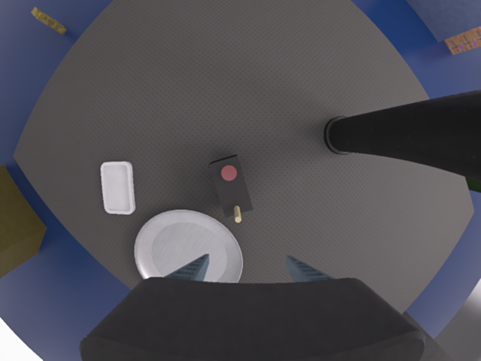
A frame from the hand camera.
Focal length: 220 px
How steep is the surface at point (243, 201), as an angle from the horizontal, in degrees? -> roughly 0 deg
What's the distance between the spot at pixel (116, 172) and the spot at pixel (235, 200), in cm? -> roughly 29.1 cm
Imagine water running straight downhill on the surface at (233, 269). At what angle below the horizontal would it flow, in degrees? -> roughly 29 deg
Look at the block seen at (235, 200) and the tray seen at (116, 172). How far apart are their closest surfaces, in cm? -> roughly 18.6 cm
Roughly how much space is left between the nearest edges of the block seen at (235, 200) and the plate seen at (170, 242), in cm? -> roughly 2.9 cm
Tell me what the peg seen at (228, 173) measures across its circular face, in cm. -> roughly 2.8 cm
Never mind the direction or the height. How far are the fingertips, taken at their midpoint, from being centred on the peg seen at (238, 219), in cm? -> roughly 3.6 cm
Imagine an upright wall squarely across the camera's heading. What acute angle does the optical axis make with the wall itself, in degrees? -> roughly 9 deg
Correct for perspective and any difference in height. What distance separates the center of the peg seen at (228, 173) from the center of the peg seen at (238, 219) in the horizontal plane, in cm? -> roughly 6.9 cm
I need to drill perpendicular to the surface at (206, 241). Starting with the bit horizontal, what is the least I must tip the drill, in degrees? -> roughly 90 deg
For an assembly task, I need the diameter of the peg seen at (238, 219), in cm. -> roughly 1.0 cm
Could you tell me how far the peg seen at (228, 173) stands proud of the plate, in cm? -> roughly 0.7 cm
